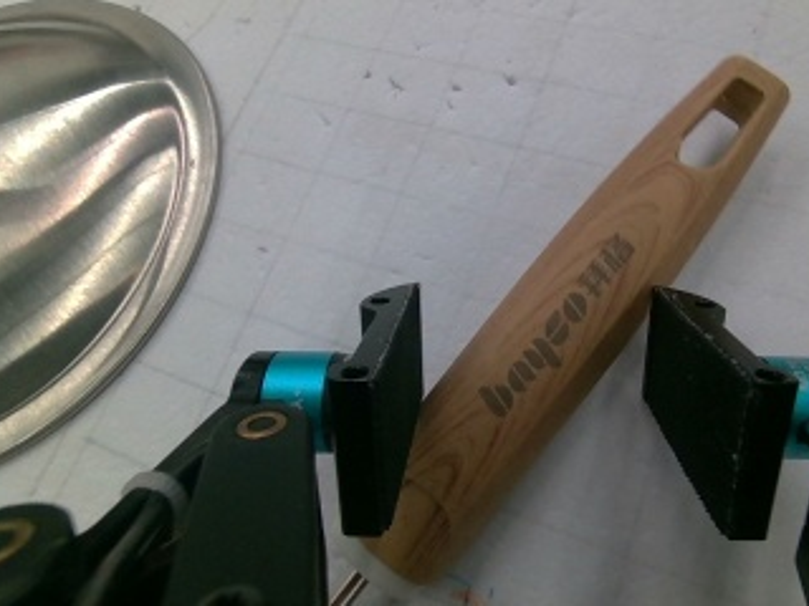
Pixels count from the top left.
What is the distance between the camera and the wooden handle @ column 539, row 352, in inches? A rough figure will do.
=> Around 4 in.
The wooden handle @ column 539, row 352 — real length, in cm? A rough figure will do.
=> About 12 cm, I think.
